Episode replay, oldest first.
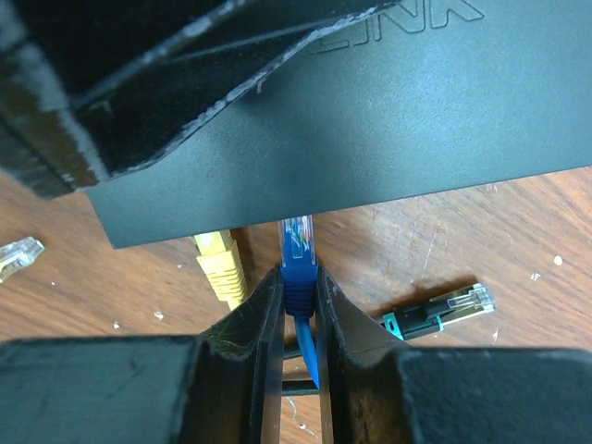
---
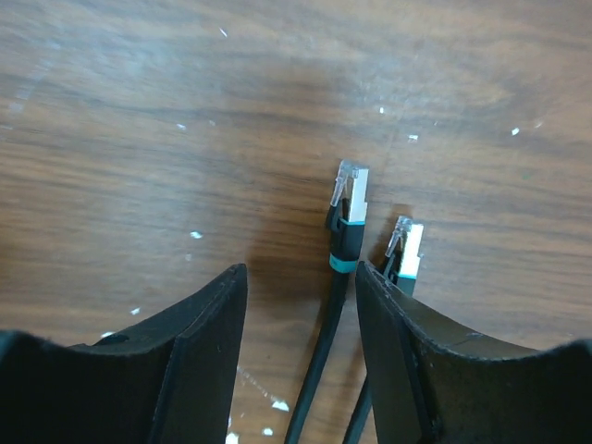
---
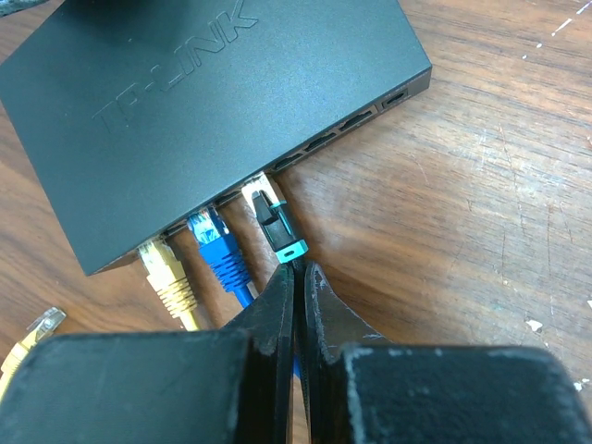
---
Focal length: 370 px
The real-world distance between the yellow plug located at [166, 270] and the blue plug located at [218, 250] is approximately 3 cm.
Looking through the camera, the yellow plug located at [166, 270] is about 16 cm away.
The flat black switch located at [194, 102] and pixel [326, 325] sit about 9 cm from each other.
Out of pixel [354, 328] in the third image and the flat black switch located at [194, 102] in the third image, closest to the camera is pixel [354, 328] in the third image.
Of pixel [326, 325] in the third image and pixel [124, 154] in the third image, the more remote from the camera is pixel [124, 154] in the third image.
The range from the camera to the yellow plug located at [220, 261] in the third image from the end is 13 cm.
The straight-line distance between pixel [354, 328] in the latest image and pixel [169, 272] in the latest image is 10 cm.
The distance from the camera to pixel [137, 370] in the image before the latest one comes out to 5 cm.
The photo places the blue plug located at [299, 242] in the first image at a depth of 13 cm.
